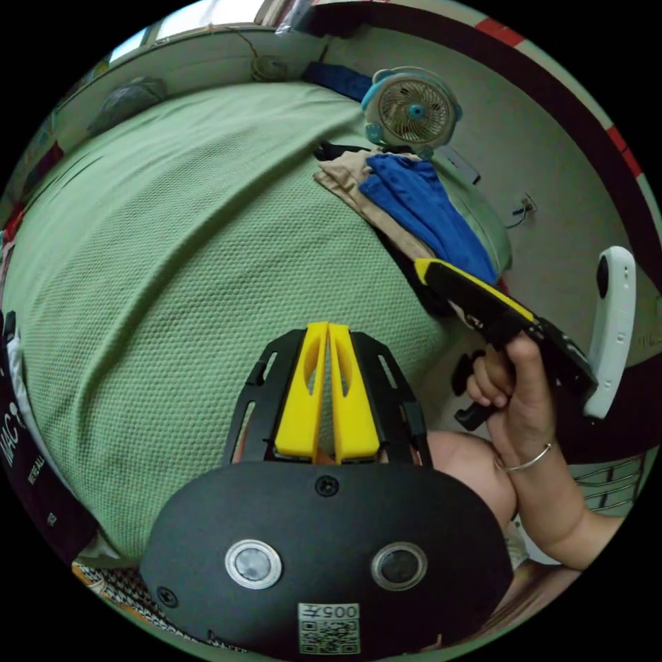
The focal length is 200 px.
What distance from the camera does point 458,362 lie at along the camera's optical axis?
40.57 inches

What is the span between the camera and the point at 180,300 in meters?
0.20

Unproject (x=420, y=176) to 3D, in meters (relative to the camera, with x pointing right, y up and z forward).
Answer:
(0.197, 0.344, 0.337)

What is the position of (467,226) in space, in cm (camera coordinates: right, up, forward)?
(30.7, 23.6, 35.0)

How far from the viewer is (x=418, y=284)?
0.29 metres

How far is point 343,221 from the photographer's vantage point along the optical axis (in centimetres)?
29.1

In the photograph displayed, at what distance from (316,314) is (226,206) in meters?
0.21

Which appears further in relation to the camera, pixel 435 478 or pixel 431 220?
pixel 431 220

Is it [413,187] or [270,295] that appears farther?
[413,187]

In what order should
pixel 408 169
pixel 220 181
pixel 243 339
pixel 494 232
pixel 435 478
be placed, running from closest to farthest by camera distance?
1. pixel 435 478
2. pixel 243 339
3. pixel 220 181
4. pixel 408 169
5. pixel 494 232

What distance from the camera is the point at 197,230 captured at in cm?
21.6

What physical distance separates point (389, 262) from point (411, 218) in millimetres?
83

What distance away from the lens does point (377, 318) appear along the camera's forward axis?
0.861 feet

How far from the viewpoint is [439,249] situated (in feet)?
0.87

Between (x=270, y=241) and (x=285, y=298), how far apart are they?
9.0 cm

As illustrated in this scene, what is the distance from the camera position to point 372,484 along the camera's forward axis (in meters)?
0.05

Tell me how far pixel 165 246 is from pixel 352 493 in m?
0.33

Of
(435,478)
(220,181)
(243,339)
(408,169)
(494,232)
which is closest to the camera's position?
(435,478)

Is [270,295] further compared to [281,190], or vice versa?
[281,190]

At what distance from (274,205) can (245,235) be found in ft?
0.24

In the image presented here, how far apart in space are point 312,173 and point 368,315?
0.29 m

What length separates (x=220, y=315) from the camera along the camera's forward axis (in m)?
0.21

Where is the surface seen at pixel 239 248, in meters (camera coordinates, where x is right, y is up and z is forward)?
(-0.124, 0.113, 0.240)
